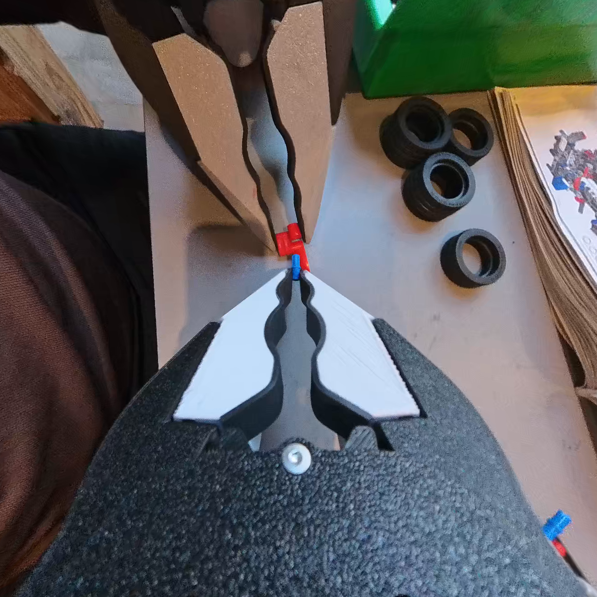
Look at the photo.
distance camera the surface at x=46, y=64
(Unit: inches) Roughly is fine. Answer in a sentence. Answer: The depth is 23 inches.
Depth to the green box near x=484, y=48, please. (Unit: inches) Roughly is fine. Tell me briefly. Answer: Depth: 7 inches.
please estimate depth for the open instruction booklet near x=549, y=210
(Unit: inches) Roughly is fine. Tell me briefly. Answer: Estimated at 8 inches.
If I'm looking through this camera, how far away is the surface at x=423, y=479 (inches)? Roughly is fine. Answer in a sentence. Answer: Its depth is about 2 inches.
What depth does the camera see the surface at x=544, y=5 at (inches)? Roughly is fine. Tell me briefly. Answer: About 6 inches from the camera.
